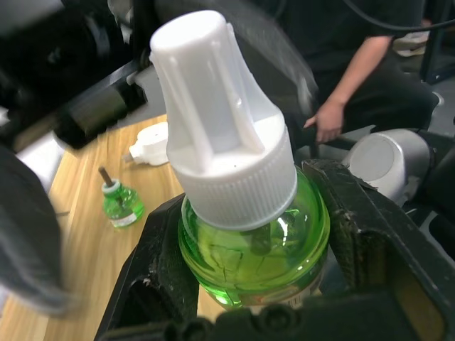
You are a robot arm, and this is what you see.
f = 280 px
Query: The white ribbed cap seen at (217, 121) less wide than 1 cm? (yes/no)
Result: No.
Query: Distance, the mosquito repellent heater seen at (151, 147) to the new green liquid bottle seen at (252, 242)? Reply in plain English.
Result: About 37.4 cm.
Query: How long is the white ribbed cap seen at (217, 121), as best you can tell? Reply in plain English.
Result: It measures roughly 5.0 cm.
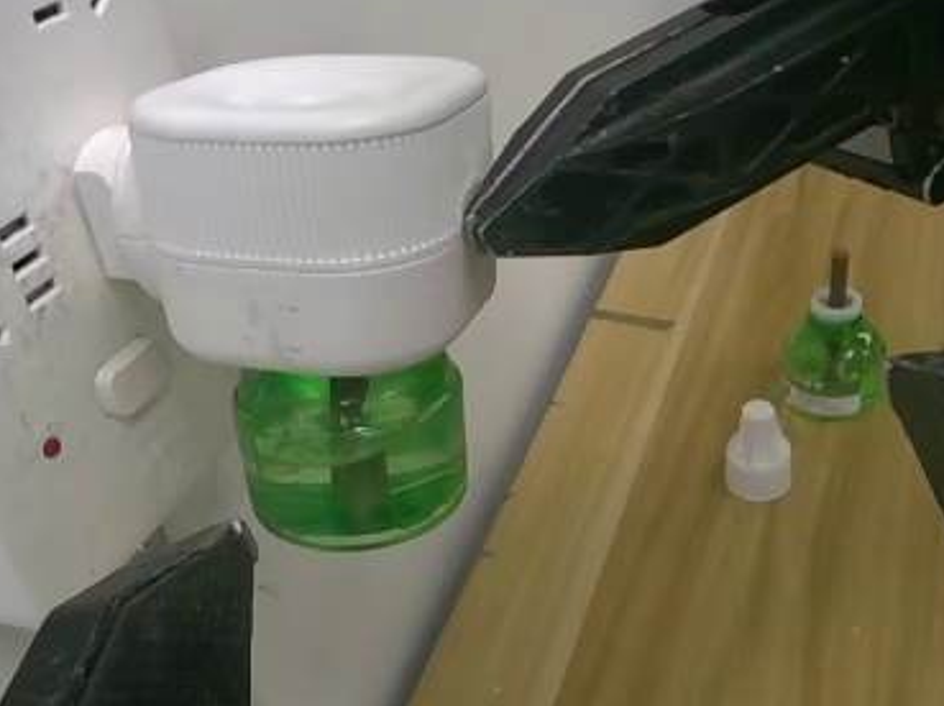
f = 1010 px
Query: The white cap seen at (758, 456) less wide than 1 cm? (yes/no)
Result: No.
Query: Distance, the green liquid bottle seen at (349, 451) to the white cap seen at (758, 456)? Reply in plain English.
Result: About 28.4 cm.
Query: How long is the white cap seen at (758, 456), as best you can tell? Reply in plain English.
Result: It measures roughly 4.3 cm.
